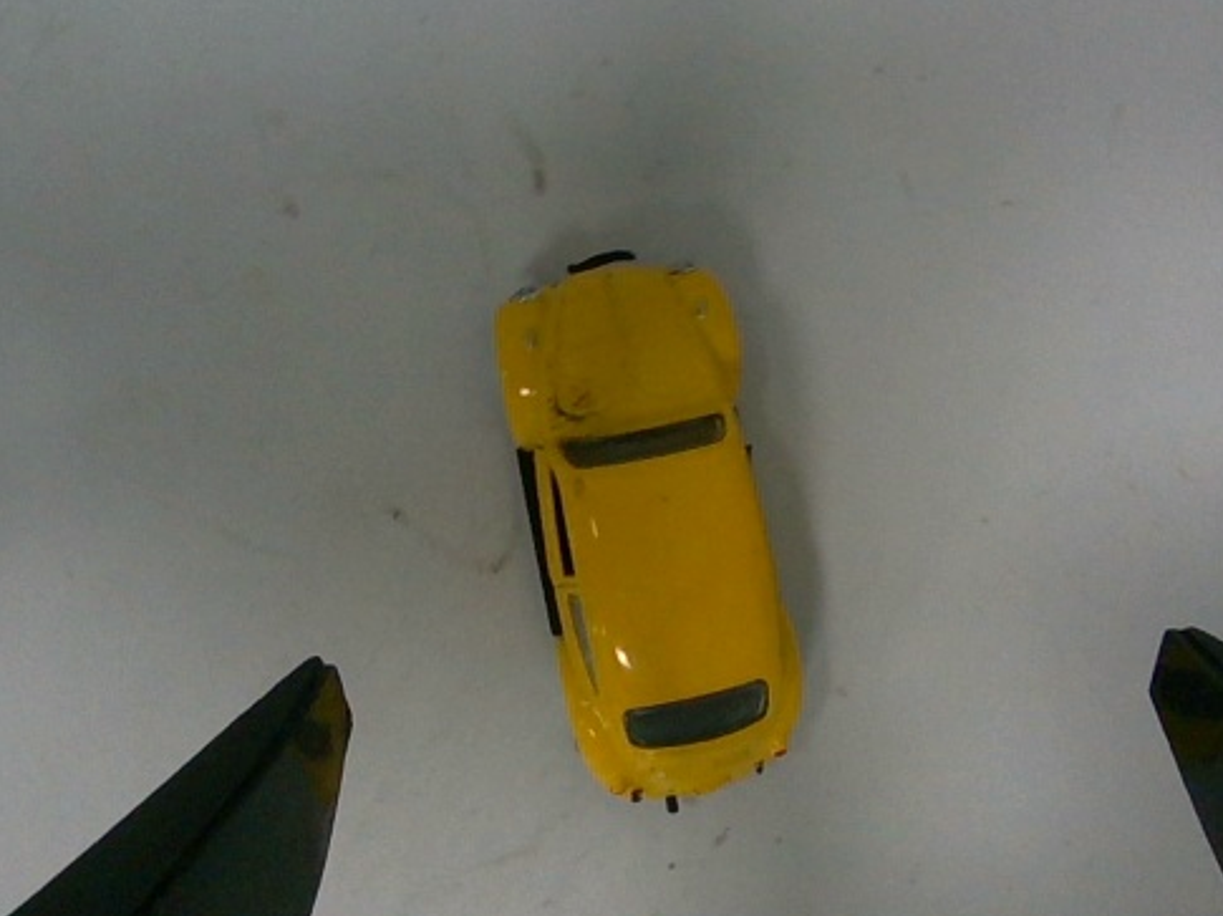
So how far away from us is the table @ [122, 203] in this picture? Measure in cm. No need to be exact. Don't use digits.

twenty centimetres

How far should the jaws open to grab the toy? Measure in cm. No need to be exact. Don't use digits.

four centimetres

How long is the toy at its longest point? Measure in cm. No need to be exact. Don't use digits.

ten centimetres

